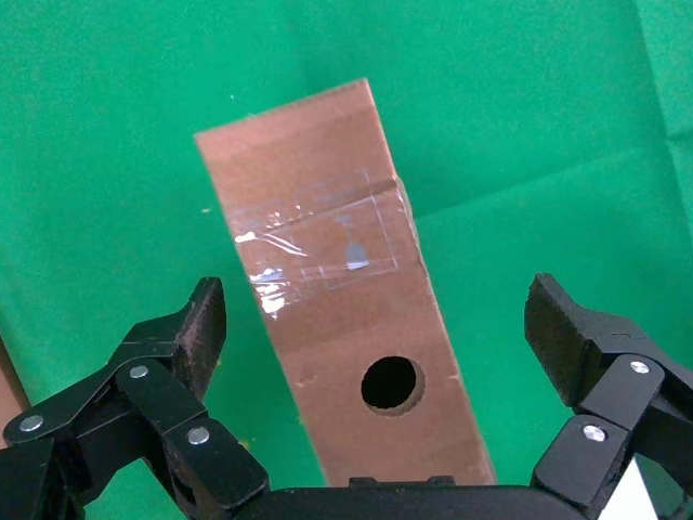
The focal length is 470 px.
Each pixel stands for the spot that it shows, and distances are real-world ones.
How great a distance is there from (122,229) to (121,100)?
0.10 m

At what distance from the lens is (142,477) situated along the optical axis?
0.41 m

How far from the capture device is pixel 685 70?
379mm

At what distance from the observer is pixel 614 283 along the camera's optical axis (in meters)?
0.41

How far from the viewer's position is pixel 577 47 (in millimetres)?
366

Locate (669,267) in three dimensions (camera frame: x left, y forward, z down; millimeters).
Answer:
(-282, 409, 6)

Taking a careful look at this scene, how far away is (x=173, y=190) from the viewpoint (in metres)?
0.36

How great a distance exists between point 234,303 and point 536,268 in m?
0.26

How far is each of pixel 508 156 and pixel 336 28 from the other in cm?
16.6

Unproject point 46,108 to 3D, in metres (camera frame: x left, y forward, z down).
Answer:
(0.220, 0.342, -0.111)

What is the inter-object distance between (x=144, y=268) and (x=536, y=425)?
0.37 m

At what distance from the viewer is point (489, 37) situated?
360mm

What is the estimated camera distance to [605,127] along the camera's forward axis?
380 mm

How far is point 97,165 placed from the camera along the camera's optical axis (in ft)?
1.16

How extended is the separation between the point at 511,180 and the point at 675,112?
0.478 feet

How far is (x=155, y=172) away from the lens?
35.7cm

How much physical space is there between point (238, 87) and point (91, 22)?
0.11 metres

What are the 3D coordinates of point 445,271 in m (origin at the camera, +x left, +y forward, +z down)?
(-0.083, 0.395, 0.010)
